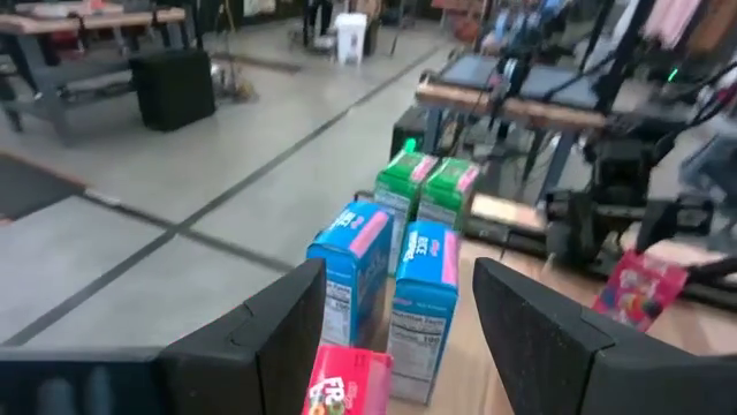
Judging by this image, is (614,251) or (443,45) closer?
(614,251)

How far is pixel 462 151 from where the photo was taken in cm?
275.8

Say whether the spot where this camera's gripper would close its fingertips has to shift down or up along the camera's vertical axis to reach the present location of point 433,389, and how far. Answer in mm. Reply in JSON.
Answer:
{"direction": "down", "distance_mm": 115}

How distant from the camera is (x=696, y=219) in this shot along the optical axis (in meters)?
0.441

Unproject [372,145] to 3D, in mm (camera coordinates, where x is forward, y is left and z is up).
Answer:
(3206, -14, 555)

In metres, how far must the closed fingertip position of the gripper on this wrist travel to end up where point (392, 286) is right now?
0.298

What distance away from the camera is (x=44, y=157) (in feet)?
8.413

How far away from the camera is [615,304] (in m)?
0.549

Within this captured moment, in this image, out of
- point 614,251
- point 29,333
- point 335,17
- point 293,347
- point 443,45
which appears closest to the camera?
point 293,347

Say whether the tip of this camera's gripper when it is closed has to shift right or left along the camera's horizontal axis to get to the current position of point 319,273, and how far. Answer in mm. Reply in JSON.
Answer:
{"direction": "left", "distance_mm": 23}

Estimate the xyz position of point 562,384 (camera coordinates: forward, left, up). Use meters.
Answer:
(0.066, -0.034, -0.031)

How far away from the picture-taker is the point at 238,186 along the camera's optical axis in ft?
8.117

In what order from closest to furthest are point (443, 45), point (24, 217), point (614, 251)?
1. point (614, 251)
2. point (24, 217)
3. point (443, 45)

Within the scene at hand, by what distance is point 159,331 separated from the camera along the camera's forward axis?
1.474 metres

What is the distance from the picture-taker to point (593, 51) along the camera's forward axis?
218.1cm

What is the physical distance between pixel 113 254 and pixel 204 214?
49.3cm

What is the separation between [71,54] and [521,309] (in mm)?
3650

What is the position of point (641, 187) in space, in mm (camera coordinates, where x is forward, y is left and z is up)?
(470, -345, 30)

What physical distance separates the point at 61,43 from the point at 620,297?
3528mm

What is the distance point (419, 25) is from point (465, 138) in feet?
16.119

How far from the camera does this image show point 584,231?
480 millimetres

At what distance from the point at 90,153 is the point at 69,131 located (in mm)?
338

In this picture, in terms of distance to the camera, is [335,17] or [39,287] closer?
[39,287]

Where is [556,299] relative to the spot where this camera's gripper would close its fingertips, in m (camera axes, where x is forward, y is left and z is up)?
(-0.032, -0.029, 0.000)

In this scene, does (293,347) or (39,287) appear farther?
(39,287)

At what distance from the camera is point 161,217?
6.961ft

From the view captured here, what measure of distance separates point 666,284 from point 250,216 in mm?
2033
